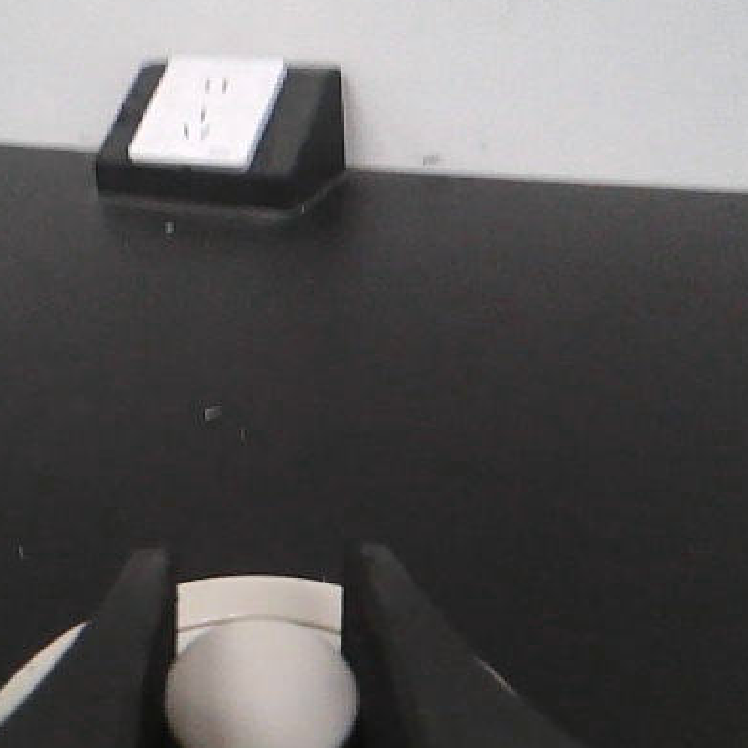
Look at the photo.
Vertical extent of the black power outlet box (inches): 2.5
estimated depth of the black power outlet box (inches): 22.9
